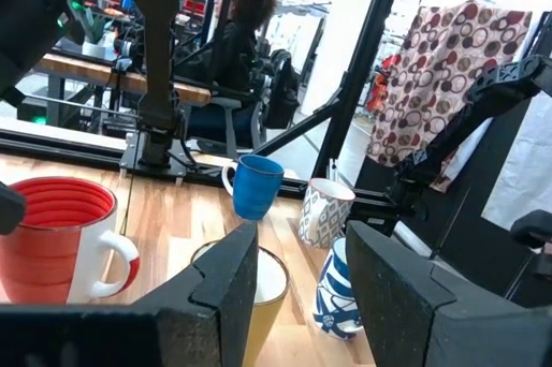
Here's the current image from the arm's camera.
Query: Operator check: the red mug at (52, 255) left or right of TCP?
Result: From what I can see, left.
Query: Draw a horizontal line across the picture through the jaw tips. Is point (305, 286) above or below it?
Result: Point (305, 286) appears below the jaw tips in the picture.
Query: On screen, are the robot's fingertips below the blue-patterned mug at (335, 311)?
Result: No.
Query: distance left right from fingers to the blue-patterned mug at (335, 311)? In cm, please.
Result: It comes to 6.1 centimeters to the right.
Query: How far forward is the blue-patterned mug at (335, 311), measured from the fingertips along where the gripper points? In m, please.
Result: Around 0.239 meters forward.
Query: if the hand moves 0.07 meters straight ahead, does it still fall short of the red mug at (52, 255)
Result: Yes
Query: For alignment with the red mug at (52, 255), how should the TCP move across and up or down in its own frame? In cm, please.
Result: Shift 17.6 centimeters to the left and 8.7 centimeters down.
